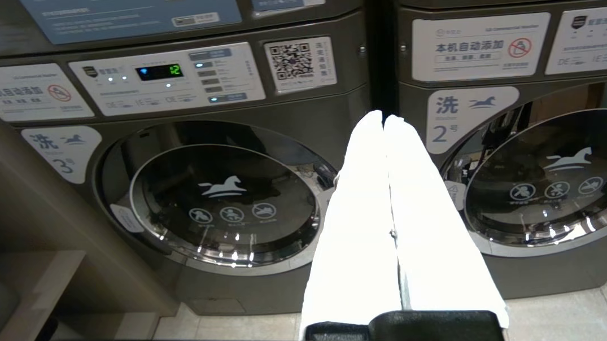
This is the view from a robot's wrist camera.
To move the washer at <555, 95> away from the middle of the image, do I slide it right or left? right
Relative to the washer at <555, 95>, is steering to the left a move away from or toward it? away from
